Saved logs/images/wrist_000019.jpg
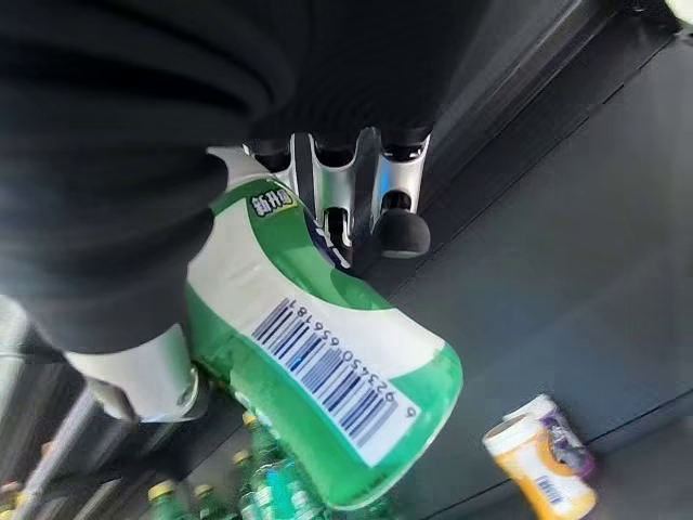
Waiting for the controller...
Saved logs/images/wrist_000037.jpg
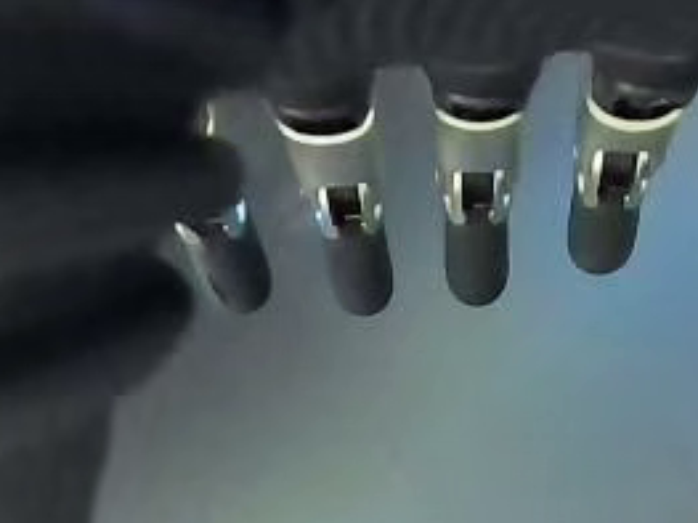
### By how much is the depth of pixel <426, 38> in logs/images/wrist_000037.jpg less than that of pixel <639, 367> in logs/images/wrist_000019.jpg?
26.6 centimeters

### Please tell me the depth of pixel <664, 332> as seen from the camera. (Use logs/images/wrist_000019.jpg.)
about 33.3 centimeters

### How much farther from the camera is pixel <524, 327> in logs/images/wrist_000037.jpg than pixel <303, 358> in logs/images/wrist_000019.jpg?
23.0 centimeters

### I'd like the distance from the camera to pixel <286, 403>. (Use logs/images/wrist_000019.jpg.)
about 7.8 centimeters

